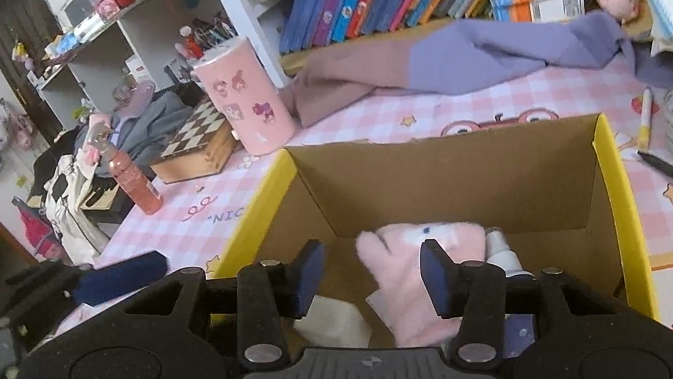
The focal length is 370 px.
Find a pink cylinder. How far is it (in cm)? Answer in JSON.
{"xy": [236, 84], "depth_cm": 45.9}
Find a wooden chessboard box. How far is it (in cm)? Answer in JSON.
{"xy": [199, 150], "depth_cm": 51.4}
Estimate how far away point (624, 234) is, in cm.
14.7
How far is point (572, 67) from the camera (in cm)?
44.4
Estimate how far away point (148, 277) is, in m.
0.16
